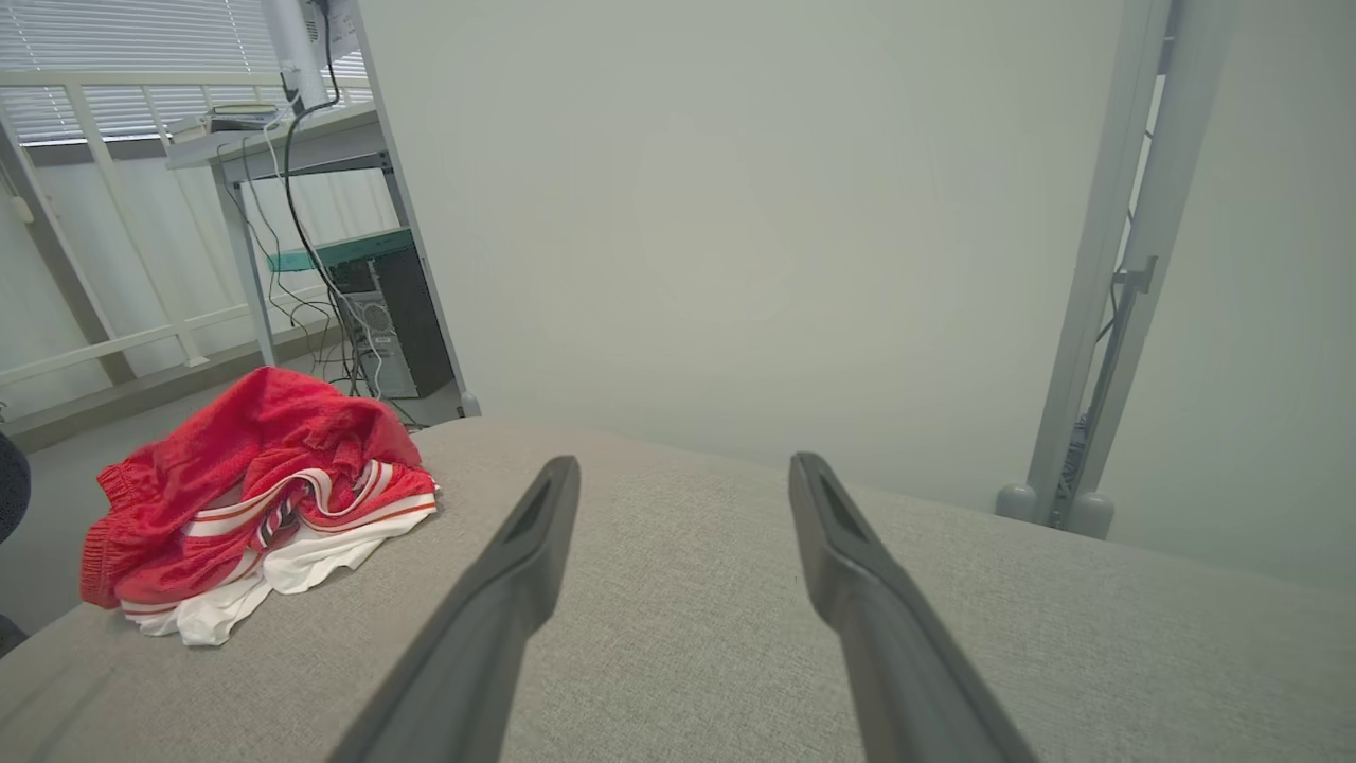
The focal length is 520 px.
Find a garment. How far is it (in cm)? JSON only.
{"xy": [293, 457], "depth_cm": 38.9}
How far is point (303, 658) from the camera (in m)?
0.299
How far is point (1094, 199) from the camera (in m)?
0.462
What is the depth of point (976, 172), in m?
0.498
